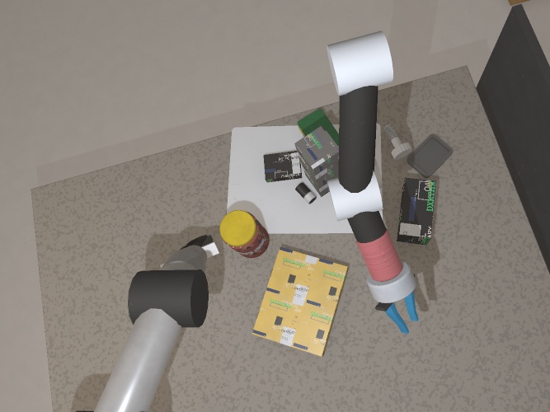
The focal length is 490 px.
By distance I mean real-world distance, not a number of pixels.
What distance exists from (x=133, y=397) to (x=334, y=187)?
39.4 cm

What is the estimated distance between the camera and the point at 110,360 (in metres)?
1.179

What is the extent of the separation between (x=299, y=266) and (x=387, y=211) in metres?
0.252

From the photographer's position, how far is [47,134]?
2.178 meters

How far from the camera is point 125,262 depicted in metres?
1.237

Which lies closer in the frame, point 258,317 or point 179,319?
point 179,319

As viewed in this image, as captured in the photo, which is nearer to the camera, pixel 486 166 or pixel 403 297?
pixel 403 297

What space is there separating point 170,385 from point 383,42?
899mm

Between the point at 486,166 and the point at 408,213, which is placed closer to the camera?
the point at 408,213

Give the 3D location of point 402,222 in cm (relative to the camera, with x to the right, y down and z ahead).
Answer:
(28.0, 3.7, 106.5)

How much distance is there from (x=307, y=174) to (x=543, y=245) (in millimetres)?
631

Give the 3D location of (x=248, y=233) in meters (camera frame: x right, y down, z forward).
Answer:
(-0.054, 0.058, 1.044)

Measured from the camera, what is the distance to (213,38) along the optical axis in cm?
216.8

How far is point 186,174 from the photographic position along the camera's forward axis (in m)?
1.271

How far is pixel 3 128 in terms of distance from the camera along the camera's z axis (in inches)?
87.50

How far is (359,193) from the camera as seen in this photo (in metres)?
0.700

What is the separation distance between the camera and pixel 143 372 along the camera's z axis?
26.90 inches

